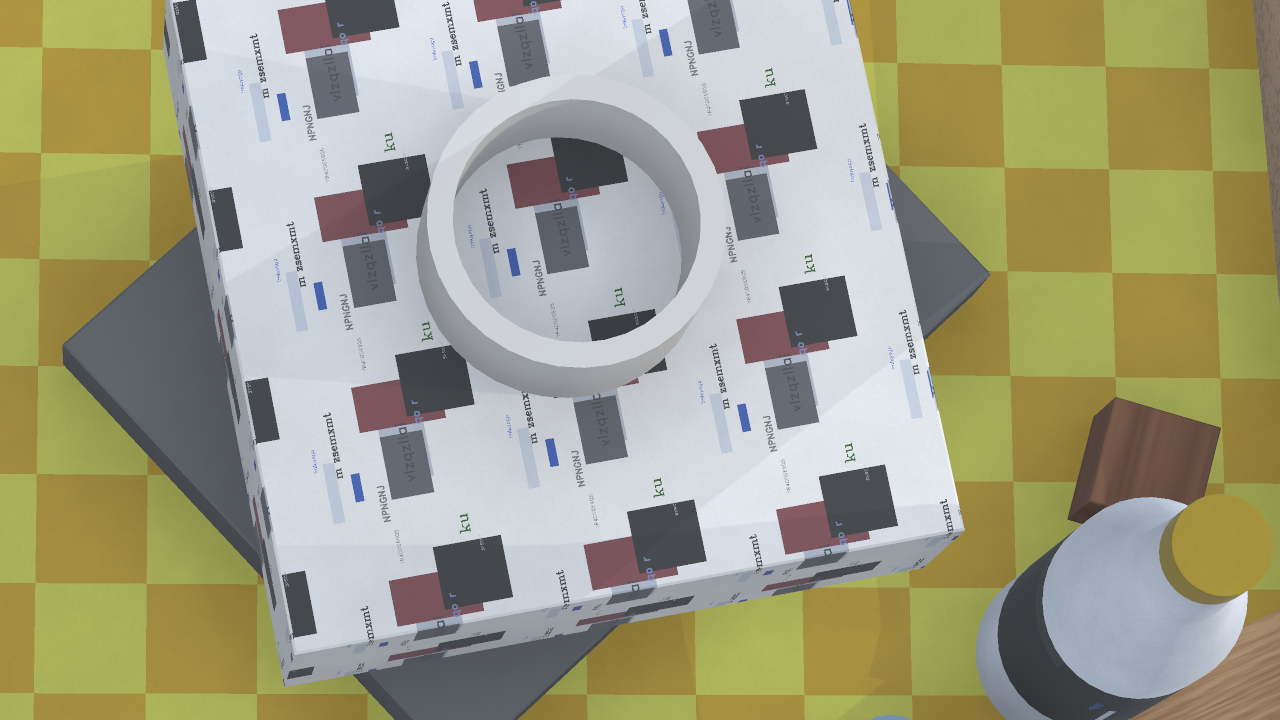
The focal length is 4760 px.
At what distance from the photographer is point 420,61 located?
150.2cm

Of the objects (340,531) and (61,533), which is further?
(61,533)

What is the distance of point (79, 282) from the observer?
1590 millimetres

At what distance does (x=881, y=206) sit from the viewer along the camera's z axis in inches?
59.45

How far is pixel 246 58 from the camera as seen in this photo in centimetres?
149.6

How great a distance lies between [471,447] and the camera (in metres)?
1.480

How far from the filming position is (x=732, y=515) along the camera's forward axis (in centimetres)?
148.5

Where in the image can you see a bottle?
(1123, 609)

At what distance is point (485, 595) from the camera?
4.826 ft

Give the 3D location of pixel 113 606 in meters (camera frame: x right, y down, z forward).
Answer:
(-0.174, 0.081, 1.570)

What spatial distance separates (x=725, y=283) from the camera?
149.9 centimetres

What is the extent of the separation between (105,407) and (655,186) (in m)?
0.209

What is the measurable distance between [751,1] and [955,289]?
0.440ft

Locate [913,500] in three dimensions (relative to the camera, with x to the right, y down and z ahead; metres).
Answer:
(0.086, 0.044, 1.492)

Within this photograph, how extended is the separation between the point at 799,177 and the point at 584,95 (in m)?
0.089

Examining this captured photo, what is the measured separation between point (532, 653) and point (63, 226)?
0.216 meters
